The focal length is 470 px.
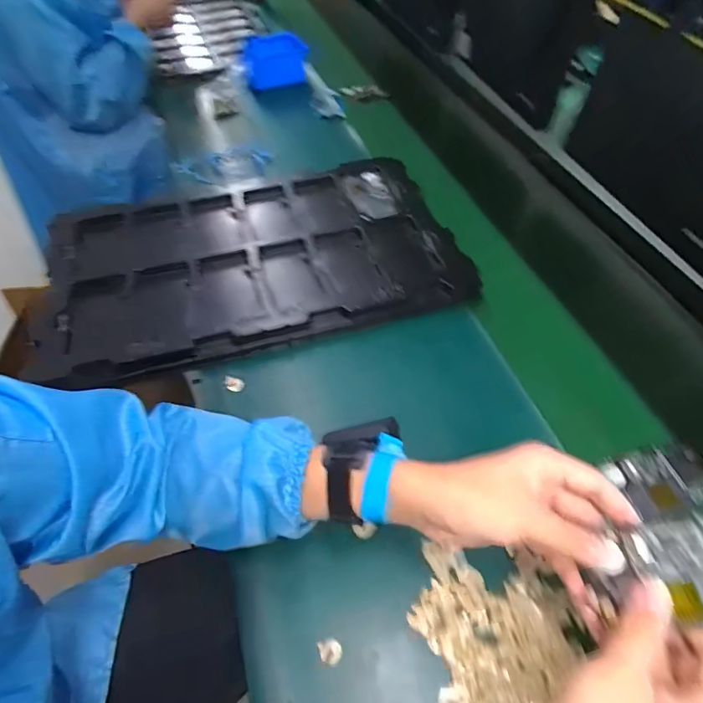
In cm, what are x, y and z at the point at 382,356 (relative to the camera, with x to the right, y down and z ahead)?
(4.0, 0.6, 60.2)

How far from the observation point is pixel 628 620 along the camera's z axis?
291mm

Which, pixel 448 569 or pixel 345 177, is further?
pixel 345 177

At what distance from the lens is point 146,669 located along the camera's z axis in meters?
0.519

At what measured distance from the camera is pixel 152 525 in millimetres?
374

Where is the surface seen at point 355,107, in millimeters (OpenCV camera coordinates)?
(7, -466, 902)

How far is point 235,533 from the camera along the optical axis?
39.7 cm

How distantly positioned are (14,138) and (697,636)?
45.47 inches

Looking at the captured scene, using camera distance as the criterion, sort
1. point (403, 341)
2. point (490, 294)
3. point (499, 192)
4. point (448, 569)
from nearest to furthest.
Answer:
point (448, 569) < point (403, 341) < point (490, 294) < point (499, 192)

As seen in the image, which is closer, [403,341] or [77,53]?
[403,341]

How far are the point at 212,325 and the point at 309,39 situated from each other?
3.209ft

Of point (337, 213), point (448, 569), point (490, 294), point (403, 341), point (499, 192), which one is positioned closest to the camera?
point (448, 569)

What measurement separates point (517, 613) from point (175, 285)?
0.504m

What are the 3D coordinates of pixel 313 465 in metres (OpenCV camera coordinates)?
(-0.030, 0.090, 0.372)

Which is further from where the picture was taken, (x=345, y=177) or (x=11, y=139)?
(x=11, y=139)

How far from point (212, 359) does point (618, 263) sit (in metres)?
0.711

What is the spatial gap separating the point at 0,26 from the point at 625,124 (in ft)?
3.093

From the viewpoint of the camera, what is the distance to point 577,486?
0.351 metres

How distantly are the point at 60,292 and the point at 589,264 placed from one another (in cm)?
84.3

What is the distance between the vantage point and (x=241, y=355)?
1.828 feet

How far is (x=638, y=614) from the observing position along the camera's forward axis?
0.950 ft

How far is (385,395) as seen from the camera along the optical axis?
2.031ft

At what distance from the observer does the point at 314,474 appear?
37.0cm
